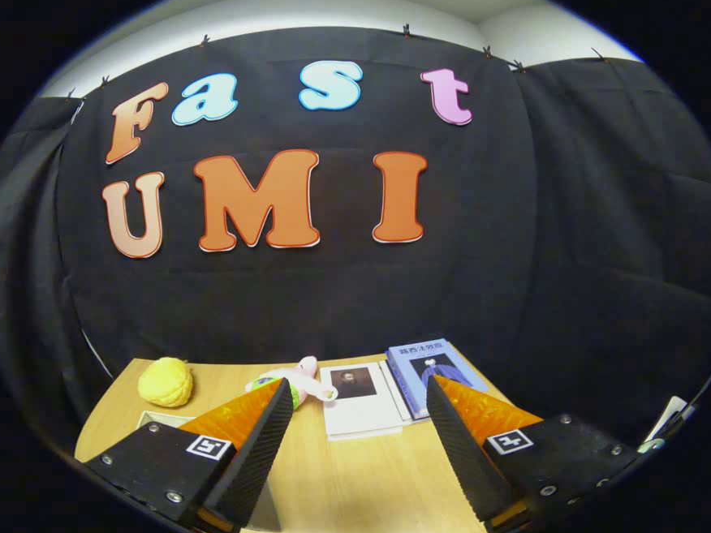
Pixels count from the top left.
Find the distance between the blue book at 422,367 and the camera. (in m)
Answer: 0.555 m
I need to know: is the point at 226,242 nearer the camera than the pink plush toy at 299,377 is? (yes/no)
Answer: no
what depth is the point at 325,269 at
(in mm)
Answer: 790 mm
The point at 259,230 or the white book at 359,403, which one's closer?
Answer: the white book at 359,403
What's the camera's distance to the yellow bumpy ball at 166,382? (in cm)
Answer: 49.3 cm
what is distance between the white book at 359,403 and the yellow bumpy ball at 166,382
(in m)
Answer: 0.498 m
